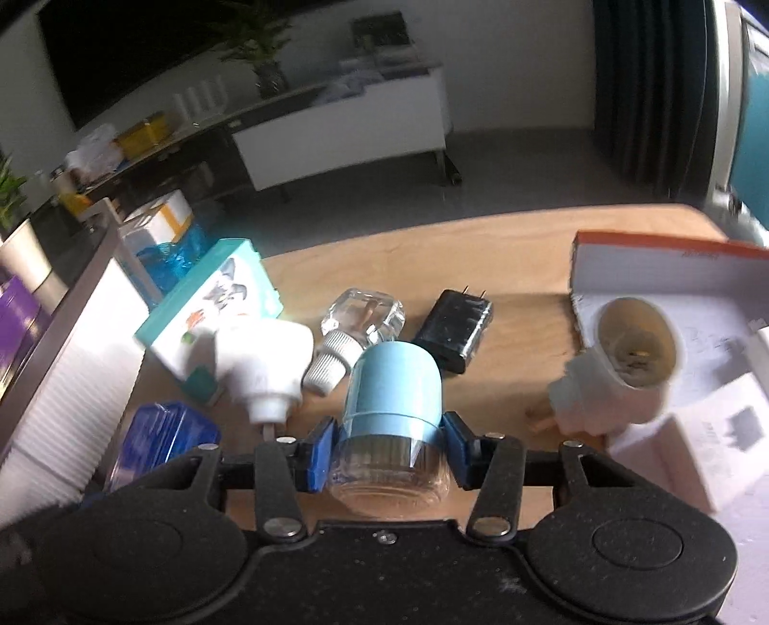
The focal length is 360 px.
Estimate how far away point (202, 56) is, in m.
0.909
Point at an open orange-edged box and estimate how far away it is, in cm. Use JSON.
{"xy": [673, 268], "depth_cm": 18.9}
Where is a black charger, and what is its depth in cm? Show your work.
Position in the image: (457, 331)
Edges: (429, 312), (479, 344)
Size in pixels = √((479 − 429)² + (344 − 312)²) = 59 px
True size ≈ 3.5 cm
Distance from the camera = focal length × true size ÷ size in pixels = 360 × 3.5 ÷ 59 = 21.4 cm
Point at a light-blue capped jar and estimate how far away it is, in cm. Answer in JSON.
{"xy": [392, 413], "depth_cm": 12.2}
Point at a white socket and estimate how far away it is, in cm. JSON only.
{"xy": [630, 350], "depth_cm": 13.4}
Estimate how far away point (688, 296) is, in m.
0.197
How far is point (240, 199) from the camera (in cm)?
140.6
